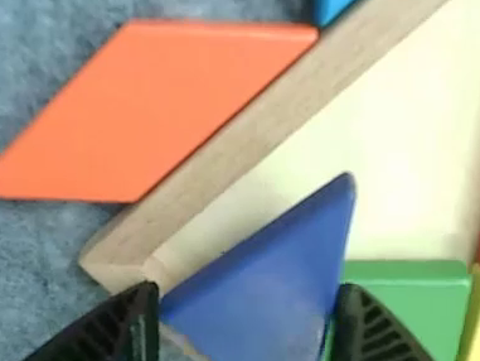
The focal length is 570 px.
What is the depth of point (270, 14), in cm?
10.7
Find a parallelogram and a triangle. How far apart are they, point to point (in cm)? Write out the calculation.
Parallelogram: pixel (148, 105), depth ≈ 10.5 cm
Triangle: pixel (266, 308), depth ≈ 11.1 cm
Gap in the image plane ≈ 4.5 cm
Depth gap = 11.1 - 10.5 = 0.6 cm
Straight-line distance = √(gap in the image plane² + depth gap²) = √(4.5² + 0.6²) = 4.5 cm
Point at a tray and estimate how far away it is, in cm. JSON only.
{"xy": [209, 174], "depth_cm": 11.1}
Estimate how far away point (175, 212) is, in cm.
11.4
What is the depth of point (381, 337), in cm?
9.9
